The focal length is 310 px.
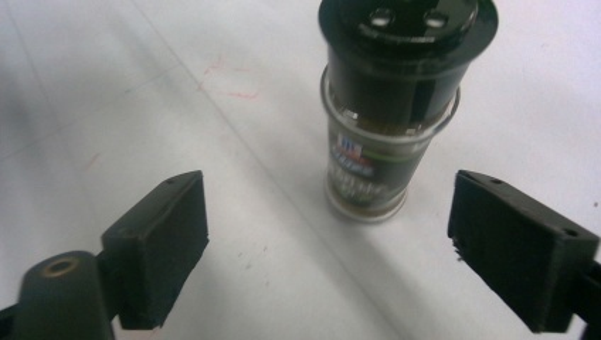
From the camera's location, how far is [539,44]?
7.93 inches

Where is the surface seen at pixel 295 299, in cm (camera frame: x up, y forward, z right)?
(-5.9, 14.0, -0.2)

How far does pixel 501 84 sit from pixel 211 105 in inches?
7.16

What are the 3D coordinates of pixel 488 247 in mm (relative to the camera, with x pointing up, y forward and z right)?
(-21, 82, 50)

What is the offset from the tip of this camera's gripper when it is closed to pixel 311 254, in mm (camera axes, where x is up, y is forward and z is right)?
(-34, 37, -3)

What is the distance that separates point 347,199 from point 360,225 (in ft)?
0.077

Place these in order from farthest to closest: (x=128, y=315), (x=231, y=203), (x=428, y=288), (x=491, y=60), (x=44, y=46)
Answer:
(x=44, y=46) > (x=491, y=60) > (x=231, y=203) > (x=428, y=288) > (x=128, y=315)

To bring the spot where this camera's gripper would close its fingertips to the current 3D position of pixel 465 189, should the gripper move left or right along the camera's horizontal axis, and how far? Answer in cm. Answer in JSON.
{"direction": "right", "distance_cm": 3.9}

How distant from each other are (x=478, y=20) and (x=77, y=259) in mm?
102

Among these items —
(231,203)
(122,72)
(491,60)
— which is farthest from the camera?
(122,72)

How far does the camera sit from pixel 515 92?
185 mm

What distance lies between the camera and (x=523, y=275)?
0.071 metres

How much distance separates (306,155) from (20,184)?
17.3cm

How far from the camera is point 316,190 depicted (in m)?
0.165

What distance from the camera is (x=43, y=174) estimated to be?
186 mm

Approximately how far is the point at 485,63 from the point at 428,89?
0.531 ft

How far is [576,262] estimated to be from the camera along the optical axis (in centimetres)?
6.3

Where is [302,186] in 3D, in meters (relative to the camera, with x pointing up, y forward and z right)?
(-0.009, 0.167, 0.001)

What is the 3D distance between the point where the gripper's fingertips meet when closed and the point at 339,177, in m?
0.018

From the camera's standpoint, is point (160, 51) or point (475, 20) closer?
point (475, 20)

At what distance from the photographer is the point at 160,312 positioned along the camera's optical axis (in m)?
0.067

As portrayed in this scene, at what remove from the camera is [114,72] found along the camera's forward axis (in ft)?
0.734

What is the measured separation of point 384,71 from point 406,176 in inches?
2.32

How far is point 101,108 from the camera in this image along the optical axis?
0.683 feet

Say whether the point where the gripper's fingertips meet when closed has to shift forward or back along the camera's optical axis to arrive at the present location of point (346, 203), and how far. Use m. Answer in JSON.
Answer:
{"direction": "forward", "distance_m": 0.030}

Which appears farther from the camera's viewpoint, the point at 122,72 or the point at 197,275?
the point at 122,72

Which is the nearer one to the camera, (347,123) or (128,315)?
(128,315)
